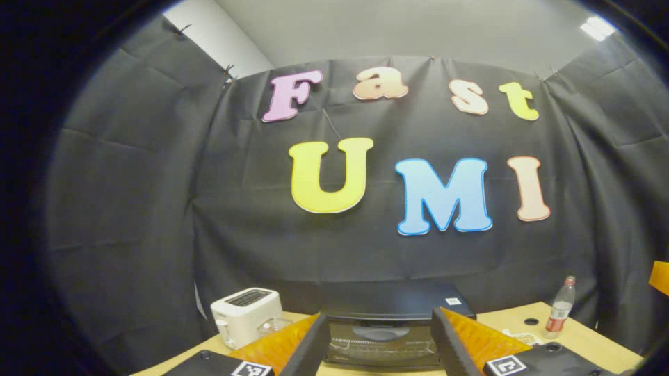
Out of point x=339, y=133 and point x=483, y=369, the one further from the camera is point x=339, y=133.
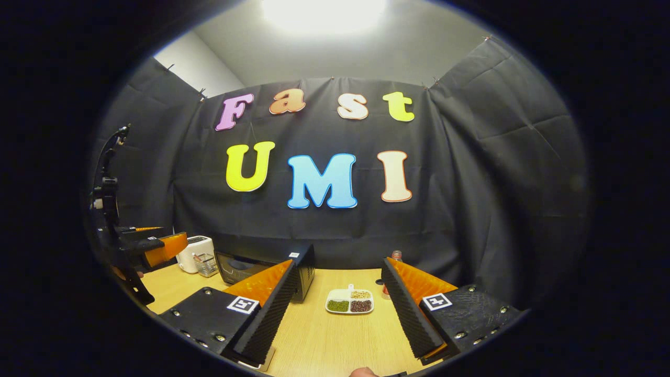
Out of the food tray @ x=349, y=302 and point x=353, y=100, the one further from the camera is point x=353, y=100.
